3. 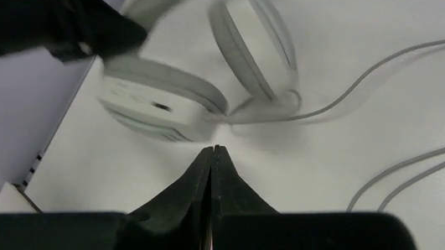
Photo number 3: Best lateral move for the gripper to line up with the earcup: left.
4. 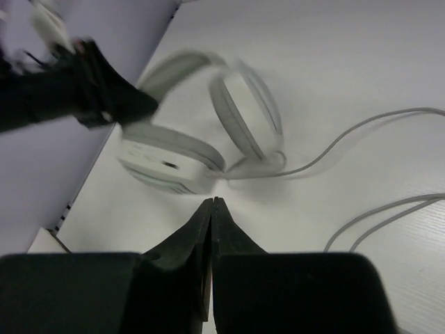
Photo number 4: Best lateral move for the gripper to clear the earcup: right.
